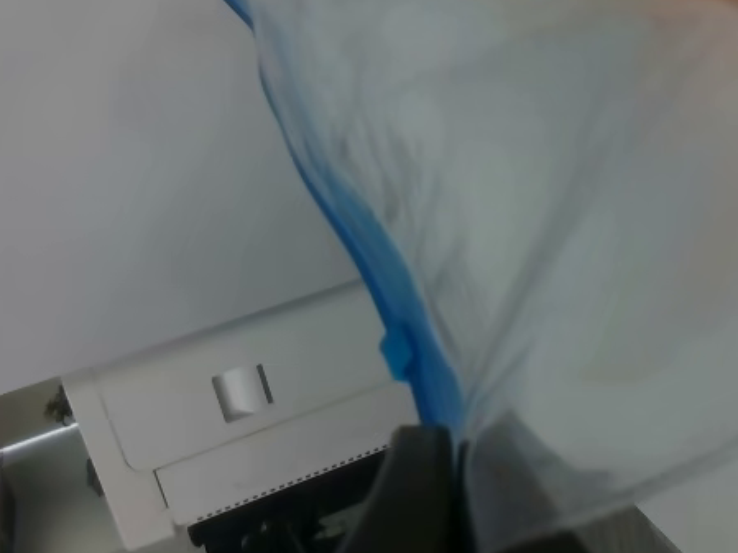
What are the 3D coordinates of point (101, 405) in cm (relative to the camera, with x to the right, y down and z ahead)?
(-31.3, 15.1, 119.3)

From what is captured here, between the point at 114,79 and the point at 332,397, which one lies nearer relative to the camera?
the point at 114,79

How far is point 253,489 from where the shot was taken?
128.9 cm

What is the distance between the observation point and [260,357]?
1.216 m

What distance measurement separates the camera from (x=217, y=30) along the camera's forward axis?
739 mm

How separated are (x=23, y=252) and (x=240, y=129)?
0.613ft

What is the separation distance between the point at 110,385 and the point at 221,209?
1.549 ft

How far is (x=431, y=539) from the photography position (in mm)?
90

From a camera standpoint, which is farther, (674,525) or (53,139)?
(53,139)

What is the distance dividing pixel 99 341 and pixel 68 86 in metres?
0.205

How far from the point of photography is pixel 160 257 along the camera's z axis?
0.794m

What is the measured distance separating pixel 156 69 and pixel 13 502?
409.2 cm

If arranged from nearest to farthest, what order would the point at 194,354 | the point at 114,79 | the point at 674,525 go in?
1. the point at 674,525
2. the point at 114,79
3. the point at 194,354

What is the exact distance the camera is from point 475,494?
0.098m

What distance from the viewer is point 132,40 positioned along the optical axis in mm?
728

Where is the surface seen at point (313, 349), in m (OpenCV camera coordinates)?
(-0.069, 0.090, 1.225)

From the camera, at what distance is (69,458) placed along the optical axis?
14.432ft

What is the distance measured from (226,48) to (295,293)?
210mm

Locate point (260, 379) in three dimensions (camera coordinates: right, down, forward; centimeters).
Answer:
(-13.3, 12.6, 122.9)

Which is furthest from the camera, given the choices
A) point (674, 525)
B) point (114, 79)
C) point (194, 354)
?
point (194, 354)

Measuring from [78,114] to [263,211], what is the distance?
0.156m

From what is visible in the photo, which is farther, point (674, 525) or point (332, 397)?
point (332, 397)

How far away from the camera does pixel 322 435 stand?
4.206ft
